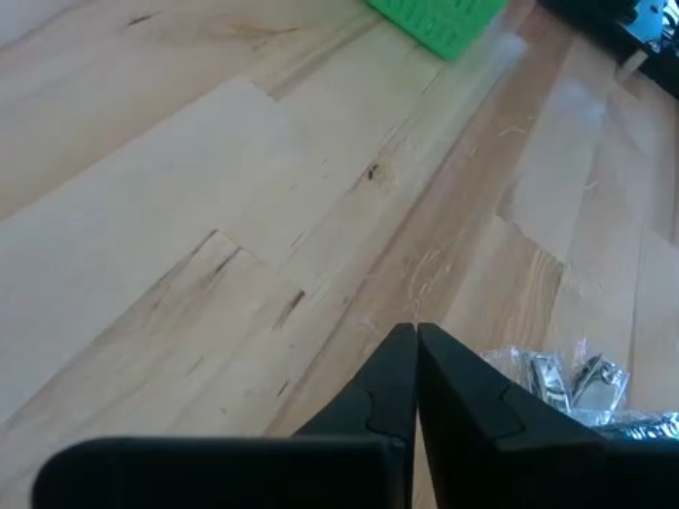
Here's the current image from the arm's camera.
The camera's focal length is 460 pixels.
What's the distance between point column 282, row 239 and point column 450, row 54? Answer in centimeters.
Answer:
17.4
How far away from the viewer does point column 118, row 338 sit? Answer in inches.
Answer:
5.3
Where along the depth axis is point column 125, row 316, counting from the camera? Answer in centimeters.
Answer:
13.9
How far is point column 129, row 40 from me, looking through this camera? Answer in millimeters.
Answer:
196
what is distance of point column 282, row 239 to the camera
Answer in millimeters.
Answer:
171
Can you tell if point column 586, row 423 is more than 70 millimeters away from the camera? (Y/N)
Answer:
Y
